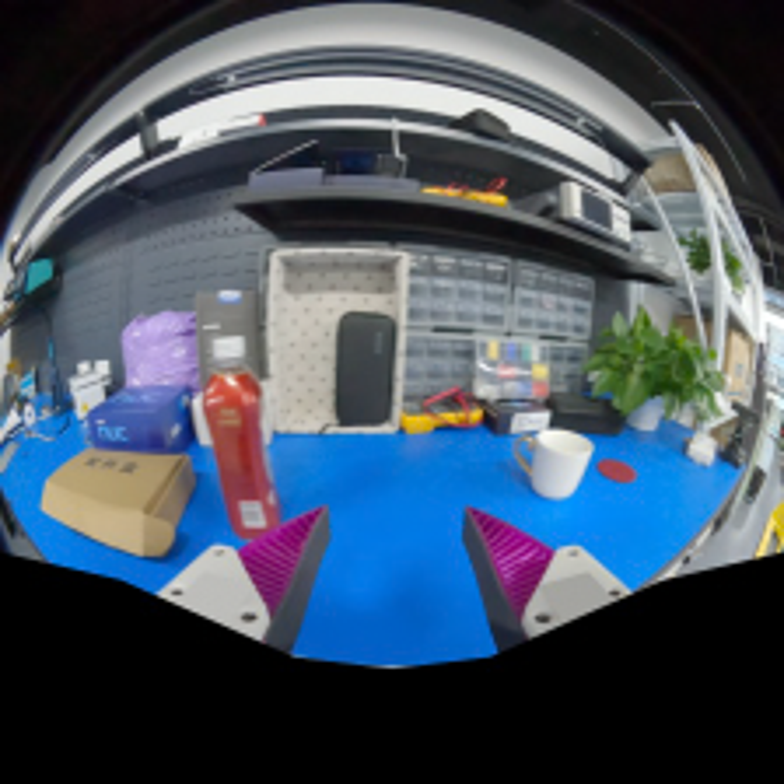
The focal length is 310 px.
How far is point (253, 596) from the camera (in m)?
0.066
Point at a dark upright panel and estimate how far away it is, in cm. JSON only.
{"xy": [365, 369], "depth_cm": 56.9}
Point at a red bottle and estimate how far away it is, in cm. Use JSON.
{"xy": [239, 449], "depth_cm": 25.8}
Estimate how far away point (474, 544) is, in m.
0.120
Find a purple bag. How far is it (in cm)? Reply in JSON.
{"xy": [162, 348], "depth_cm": 50.2}
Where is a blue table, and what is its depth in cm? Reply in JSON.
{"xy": [404, 509], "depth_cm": 37.8}
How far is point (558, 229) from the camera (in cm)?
48.0
